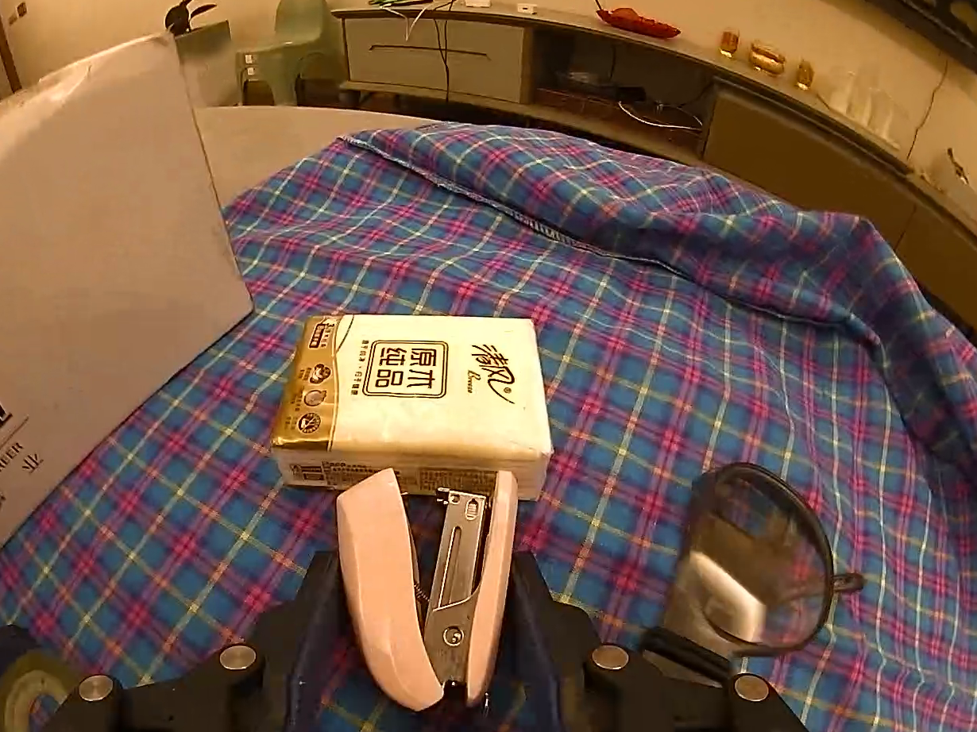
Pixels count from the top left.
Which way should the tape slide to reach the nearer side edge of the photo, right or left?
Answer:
Left.
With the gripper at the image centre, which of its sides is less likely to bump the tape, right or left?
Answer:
Right.
